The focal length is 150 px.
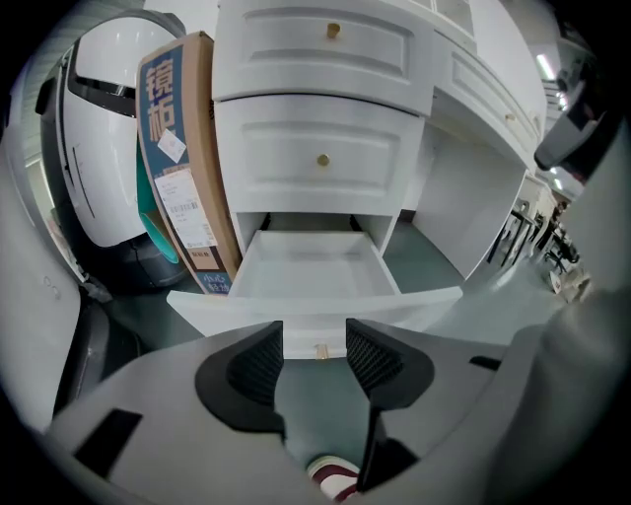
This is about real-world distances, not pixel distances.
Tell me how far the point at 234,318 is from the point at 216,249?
10.25 inches

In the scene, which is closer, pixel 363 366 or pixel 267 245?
pixel 363 366

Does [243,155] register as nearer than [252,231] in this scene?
Yes

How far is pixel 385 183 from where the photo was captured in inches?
10.69

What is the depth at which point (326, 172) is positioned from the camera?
25.5cm

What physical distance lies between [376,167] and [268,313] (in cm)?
29.3

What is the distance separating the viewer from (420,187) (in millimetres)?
853

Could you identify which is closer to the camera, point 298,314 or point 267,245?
point 298,314

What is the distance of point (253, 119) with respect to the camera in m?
0.19

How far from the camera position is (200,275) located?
1.211ft

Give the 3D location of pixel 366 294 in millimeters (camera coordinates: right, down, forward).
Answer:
(129, 113, 360)

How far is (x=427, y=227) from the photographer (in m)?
0.85

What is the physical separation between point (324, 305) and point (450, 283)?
763 mm

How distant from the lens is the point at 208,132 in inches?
7.51

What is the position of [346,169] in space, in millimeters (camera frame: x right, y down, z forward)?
(58, -149, 253)

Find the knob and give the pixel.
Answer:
(319,350)

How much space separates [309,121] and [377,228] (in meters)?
0.32

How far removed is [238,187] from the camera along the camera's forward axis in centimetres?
26.0
